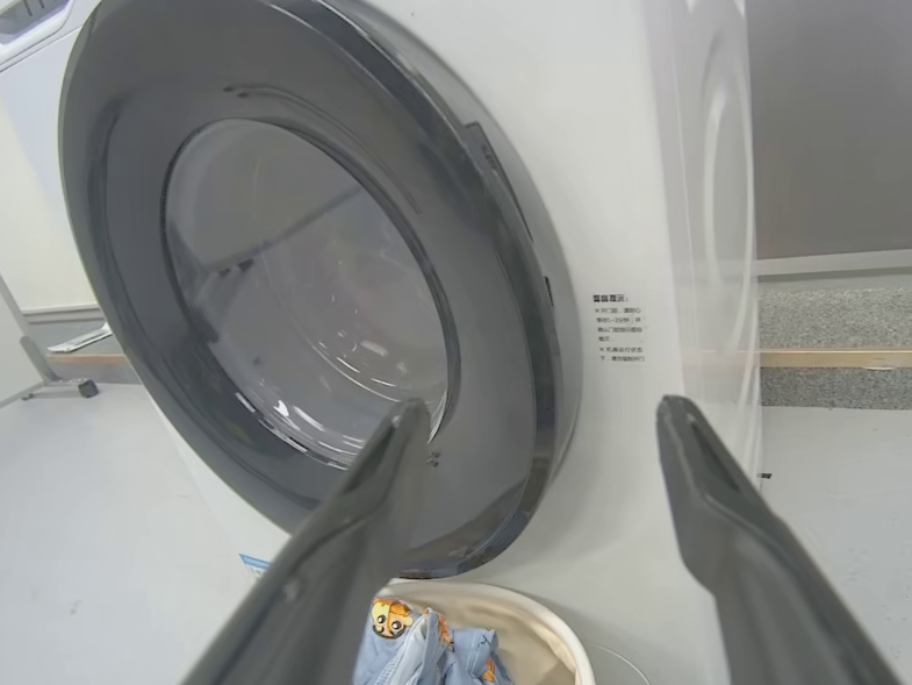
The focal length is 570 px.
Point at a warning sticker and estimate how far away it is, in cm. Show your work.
Location: (617, 312)
Edge pixels: (618, 293), (618, 362)
Size in pixels = 362 - 293 = 69 px
Physical size: about 4.6 cm
Distance from the camera = focal length * physical size / size in pixels = 570 * 4.6 / 69 = 38.0 cm
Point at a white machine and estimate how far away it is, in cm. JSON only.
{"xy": [385, 122], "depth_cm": 32.4}
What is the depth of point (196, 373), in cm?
54.5
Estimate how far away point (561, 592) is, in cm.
49.2
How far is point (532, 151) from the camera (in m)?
0.334
